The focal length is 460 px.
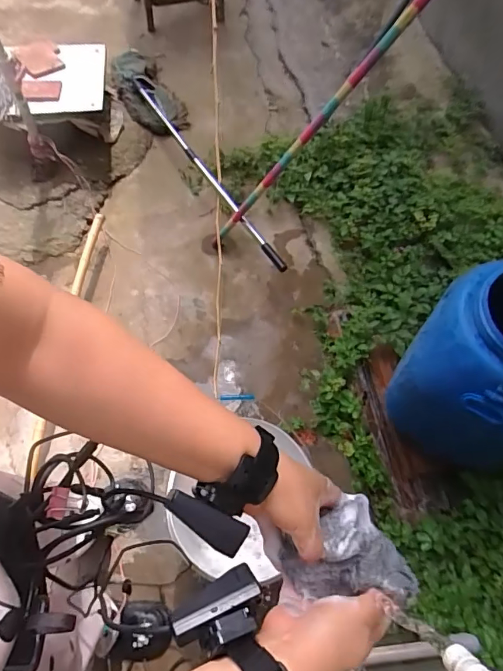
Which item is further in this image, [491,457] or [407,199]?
[407,199]

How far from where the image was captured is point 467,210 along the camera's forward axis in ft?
5.306

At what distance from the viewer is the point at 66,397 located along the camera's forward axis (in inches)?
11.97

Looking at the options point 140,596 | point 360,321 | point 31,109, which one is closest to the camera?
point 140,596

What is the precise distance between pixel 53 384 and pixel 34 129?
63.40 inches

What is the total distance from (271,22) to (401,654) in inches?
97.68

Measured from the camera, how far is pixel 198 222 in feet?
5.517

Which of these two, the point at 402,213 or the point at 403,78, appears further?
the point at 403,78

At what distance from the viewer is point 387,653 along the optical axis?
81.2cm

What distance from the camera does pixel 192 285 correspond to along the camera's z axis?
1.595 metres

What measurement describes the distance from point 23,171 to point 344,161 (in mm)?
1177

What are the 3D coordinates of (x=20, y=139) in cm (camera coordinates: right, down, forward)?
(-81.2, -67.9, 163.7)

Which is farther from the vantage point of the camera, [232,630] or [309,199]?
[309,199]

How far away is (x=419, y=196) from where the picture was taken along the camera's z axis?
1.672 meters

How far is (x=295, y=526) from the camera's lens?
1.205ft

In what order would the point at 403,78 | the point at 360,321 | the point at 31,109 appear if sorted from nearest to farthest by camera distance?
1. the point at 360,321
2. the point at 31,109
3. the point at 403,78

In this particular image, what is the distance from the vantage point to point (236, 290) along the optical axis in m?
1.618

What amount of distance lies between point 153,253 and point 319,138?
796 millimetres

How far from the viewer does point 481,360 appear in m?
0.923

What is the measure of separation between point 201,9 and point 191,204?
1050 millimetres

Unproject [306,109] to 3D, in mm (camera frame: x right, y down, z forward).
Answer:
(230, -952, 2042)

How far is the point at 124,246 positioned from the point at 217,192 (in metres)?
0.398

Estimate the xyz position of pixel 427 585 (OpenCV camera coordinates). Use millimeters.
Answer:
(426, 611, 1098)
